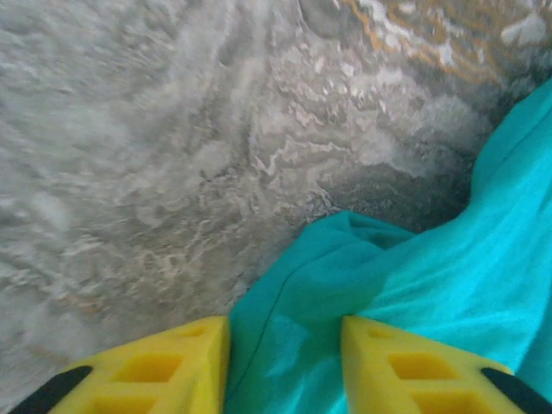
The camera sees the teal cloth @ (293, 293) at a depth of 8.4 centimetres.
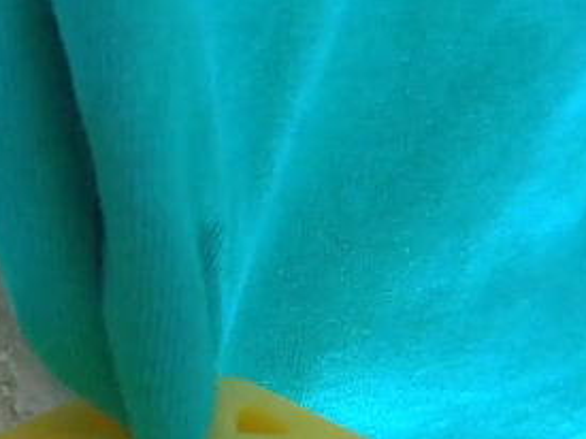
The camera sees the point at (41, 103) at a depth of 7.4 centimetres.
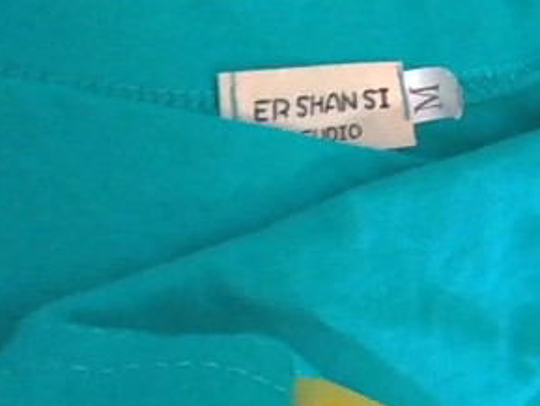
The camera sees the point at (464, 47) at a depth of 14.1 centimetres.
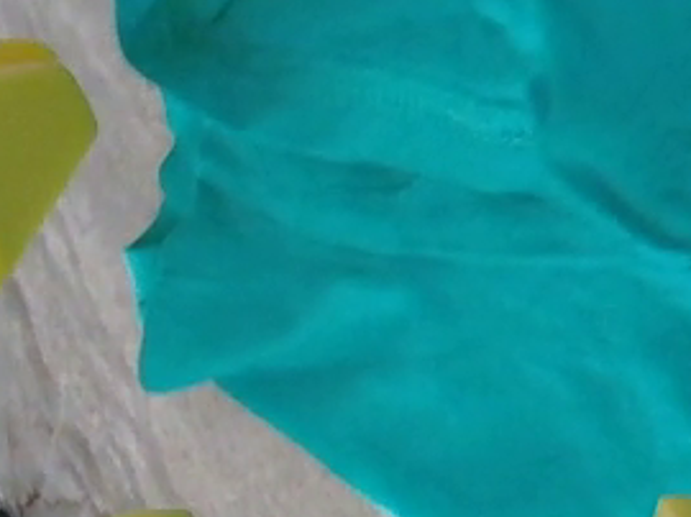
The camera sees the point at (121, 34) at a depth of 20.6 centimetres.
